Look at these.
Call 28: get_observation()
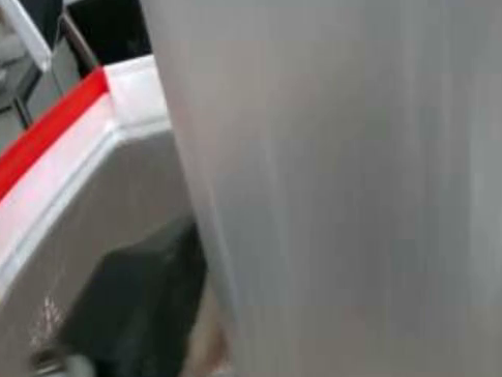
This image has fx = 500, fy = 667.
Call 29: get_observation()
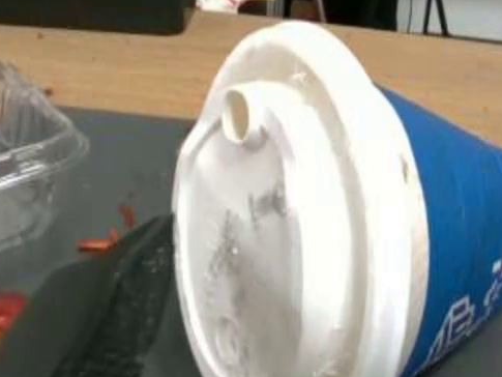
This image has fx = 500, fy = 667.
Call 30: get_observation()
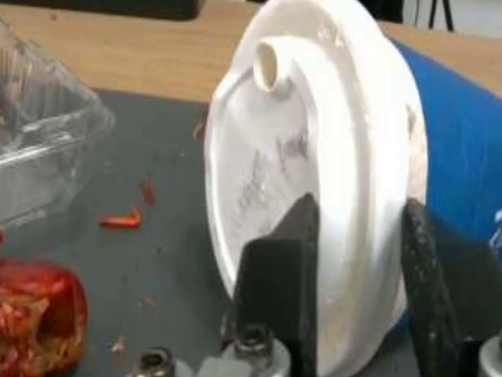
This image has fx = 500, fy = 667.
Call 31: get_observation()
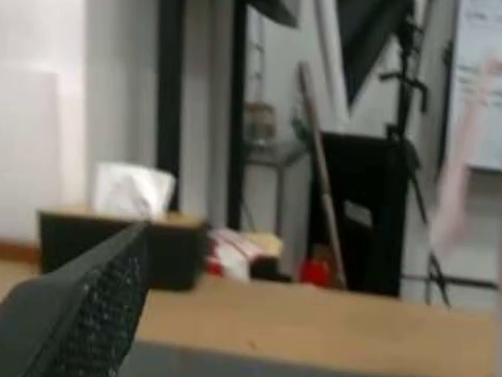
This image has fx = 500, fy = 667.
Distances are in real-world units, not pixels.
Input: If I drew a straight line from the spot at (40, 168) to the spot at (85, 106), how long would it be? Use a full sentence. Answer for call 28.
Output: The straight-line distance between the spot at (40, 168) and the spot at (85, 106) is 4.0 cm.
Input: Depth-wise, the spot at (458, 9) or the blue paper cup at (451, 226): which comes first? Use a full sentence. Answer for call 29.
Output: Of the spot at (458, 9) and the blue paper cup at (451, 226), the one in front from the camera's view is the blue paper cup at (451, 226).
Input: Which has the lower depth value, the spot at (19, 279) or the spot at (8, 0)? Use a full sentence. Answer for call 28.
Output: Measured from the camera, the closer of the spot at (19, 279) and the spot at (8, 0) is the spot at (19, 279).
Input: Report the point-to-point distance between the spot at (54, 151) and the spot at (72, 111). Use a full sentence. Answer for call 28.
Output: The spot at (54, 151) and the spot at (72, 111) are 2.4 cm apart.
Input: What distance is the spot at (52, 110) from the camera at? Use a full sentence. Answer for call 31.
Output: By my estimate, the spot at (52, 110) is 82.2 cm from the camera.
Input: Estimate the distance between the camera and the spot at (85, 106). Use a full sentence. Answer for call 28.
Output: From the lens, the spot at (85, 106) is about 25.8 cm away.
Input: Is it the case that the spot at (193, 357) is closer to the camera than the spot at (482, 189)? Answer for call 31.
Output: yes
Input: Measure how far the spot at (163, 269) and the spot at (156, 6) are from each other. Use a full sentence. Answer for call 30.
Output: Measured in 3D, the distance from the spot at (163, 269) to the spot at (156, 6) is 30.8 cm.
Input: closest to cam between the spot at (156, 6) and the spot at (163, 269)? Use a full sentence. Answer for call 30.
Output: The spot at (156, 6) and the spot at (163, 269) differ in depth, and the closer of them is the spot at (163, 269).
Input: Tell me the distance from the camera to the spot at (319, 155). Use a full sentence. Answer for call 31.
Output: The range from the camera to the spot at (319, 155) is 265.5 cm.
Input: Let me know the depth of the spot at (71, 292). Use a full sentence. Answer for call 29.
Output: From the lens, the spot at (71, 292) is about 9.9 cm away.
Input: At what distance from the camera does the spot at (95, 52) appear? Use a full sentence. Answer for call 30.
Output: From the lens, the spot at (95, 52) is about 39.7 cm away.
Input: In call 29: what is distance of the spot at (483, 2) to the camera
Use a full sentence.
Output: The camera is separated from the spot at (483, 2) by 234.2 cm.
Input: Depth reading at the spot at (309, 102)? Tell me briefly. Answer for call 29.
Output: The scene depth at the spot at (309, 102) is 12.1 cm.
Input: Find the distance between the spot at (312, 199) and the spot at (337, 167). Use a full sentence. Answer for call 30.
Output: The spot at (337, 167) lies at a distance from the spot at (312, 199) of about 0.9 cm.
